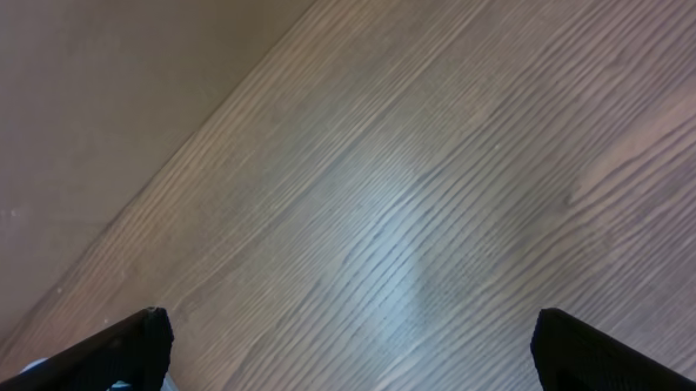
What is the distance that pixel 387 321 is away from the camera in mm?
412

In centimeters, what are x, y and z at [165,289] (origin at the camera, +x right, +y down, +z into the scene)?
(-23.2, 11.9, 48.3)

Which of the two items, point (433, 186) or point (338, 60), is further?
point (338, 60)

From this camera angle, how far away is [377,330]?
1.355ft

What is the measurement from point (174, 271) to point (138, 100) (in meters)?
0.21

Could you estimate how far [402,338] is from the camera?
0.41 metres

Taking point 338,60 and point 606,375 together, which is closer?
point 606,375

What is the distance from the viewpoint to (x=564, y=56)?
0.40 m

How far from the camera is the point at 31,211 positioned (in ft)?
1.37

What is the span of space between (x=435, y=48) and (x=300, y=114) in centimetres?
17.7

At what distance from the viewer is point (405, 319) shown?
40.8 centimetres

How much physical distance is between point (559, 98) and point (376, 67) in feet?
0.66

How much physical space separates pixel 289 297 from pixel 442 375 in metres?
0.18

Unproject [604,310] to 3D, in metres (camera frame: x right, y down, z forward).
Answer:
(0.245, 0.110, 0.364)

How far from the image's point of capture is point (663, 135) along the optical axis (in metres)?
0.37

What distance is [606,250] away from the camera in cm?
37.0

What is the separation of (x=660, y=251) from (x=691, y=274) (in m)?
0.03

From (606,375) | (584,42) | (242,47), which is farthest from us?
(242,47)

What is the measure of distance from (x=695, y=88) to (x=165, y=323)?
0.49m

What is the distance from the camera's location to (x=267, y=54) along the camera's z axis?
0.49m

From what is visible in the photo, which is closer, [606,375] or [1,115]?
[606,375]

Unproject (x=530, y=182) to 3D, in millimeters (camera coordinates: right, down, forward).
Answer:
(189, -14, 395)

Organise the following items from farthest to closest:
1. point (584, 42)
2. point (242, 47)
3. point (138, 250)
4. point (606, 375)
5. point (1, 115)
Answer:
point (138, 250), point (242, 47), point (584, 42), point (1, 115), point (606, 375)
